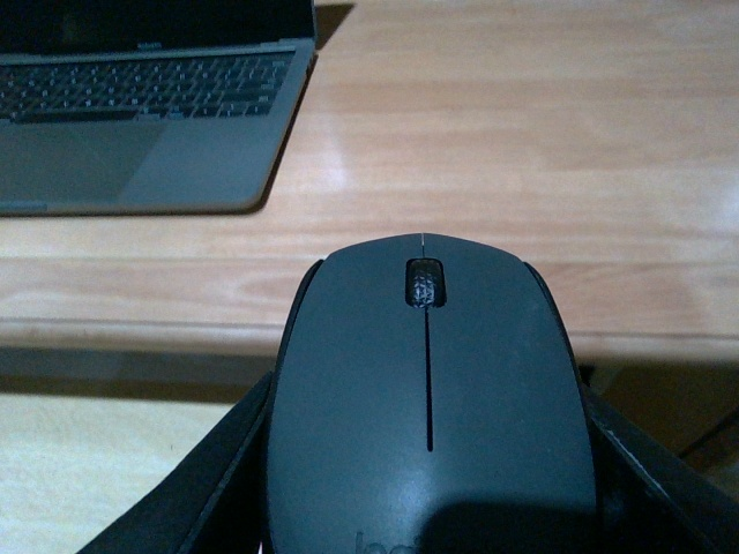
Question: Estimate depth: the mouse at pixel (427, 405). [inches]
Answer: approx. 3.0 inches

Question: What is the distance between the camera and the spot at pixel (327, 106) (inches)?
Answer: approx. 13.1 inches

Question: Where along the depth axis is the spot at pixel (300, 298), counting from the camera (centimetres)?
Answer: approx. 9.6 centimetres

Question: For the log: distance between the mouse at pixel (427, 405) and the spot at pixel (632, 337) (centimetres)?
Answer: approx. 15.4 centimetres

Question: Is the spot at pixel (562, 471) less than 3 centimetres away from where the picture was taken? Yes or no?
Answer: no

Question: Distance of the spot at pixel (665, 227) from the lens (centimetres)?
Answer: approx. 22.9 centimetres

